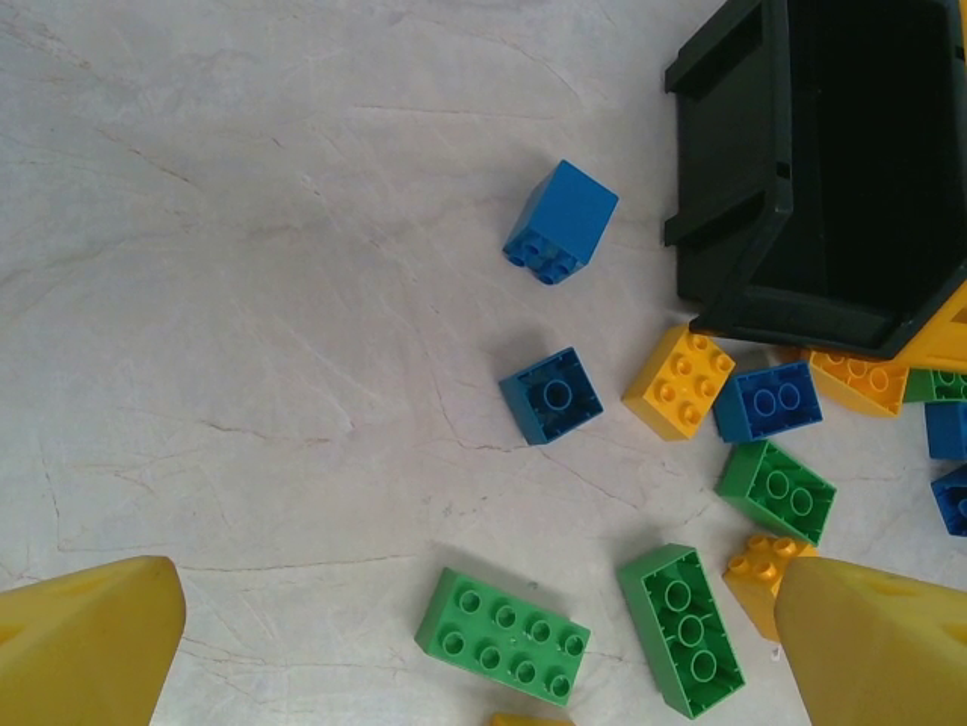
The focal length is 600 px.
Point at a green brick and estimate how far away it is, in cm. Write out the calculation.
Position in the image: (478, 628)
Edge pixels: (428, 607), (577, 669)
Size in the image = √((577 − 428)² + (669 − 607)²) = 161 px
Actual size ≈ 6.6 cm
Distance from the camera = focal length × actual size ÷ size in the image = 600 × 6.6 ÷ 161 = 24.6 cm
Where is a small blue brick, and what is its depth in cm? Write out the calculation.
Position in the image: (552, 400)
Edge pixels: (514, 416), (588, 379)
Size in the image = √((588 − 514)² + (416 − 379)²) = 83 px
Actual size ≈ 3.6 cm
Distance from the camera = focal length × actual size ÷ size in the image = 600 × 3.6 ÷ 83 = 26.0 cm
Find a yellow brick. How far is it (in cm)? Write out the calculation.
Position in the image: (683, 377)
Edge pixels: (651, 425), (710, 339)
Size in the image = √((710 − 651)² + (425 − 339)²) = 104 px
Actual size ≈ 4.9 cm
Distance from the camera = focal length × actual size ÷ size in the image = 600 × 4.9 ÷ 104 = 28.3 cm
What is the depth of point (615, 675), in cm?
26.4
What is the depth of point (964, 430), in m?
0.332
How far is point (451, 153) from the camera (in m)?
0.280
